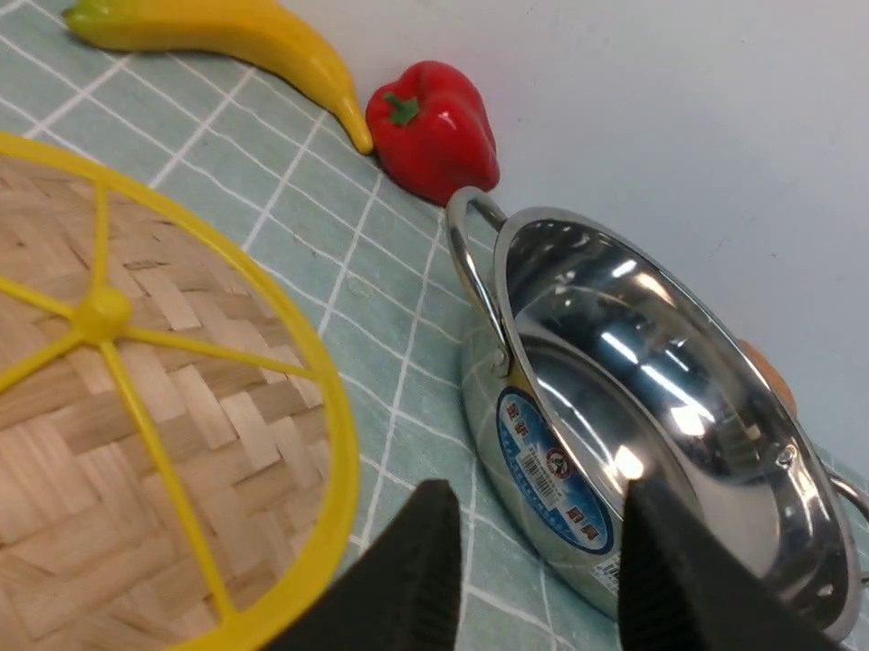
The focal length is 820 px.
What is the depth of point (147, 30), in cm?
41.1
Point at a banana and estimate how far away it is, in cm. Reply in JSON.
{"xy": [249, 30], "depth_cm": 46.6}
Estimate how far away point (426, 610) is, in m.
0.084
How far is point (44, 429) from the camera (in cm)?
22.9
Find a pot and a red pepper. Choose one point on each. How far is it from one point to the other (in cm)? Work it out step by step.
Pot: pixel (619, 394), depth ≈ 53.0 cm
Red pepper: pixel (426, 118), depth ≈ 49.5 cm
Offset in the image plane ≈ 20.8 cm
Depth offset = 53.0 - 49.5 = 3.5 cm
Distance = √(offset in the image plane² + depth offset²) = √(20.8² + 3.5²) = 21.1 cm
